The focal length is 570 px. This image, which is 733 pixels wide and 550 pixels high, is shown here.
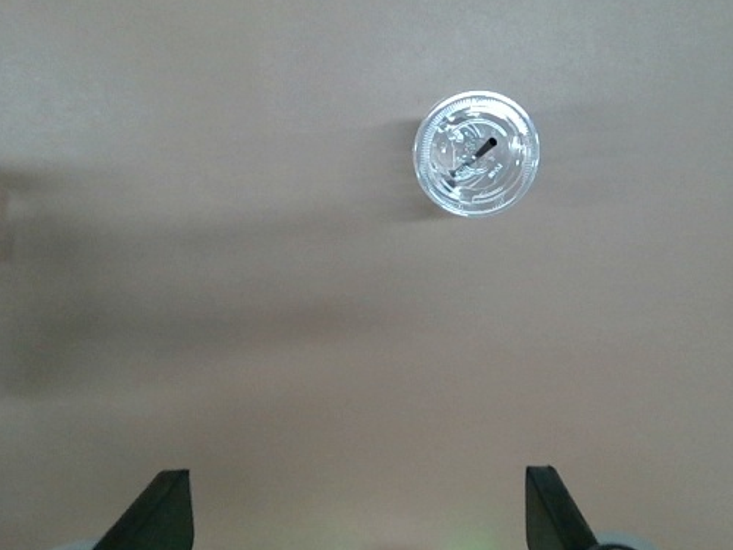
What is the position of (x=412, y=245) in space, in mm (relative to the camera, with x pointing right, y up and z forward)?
(49, 31, 601)

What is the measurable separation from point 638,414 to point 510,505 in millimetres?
186

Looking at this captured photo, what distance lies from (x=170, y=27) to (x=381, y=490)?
21.87 inches

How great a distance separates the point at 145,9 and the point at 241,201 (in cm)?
20.4

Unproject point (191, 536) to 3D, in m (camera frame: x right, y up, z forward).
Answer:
(-0.047, -0.070, 0.153)

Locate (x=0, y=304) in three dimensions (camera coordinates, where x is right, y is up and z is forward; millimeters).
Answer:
(-404, -32, 645)

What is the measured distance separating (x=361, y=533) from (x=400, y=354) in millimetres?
241

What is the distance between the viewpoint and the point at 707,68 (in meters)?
0.536

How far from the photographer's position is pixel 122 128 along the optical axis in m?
0.587

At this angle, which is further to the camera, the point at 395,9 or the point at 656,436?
the point at 656,436

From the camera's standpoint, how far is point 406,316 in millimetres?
621

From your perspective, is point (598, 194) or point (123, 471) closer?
point (598, 194)

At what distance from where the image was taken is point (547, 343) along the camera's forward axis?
62.0 cm

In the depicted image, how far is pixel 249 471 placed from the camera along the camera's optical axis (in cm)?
68.3

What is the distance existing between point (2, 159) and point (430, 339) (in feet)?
1.601

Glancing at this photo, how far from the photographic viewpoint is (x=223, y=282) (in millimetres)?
624

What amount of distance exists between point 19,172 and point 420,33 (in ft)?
1.432

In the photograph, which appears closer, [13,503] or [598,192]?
[598,192]

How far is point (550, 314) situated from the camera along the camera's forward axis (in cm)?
61.1

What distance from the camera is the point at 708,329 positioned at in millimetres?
604

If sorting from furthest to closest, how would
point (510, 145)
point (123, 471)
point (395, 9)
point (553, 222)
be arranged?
point (123, 471) → point (553, 222) → point (395, 9) → point (510, 145)

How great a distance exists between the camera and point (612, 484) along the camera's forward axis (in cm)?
66.0

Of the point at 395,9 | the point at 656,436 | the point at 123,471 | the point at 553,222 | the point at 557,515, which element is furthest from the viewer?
the point at 123,471
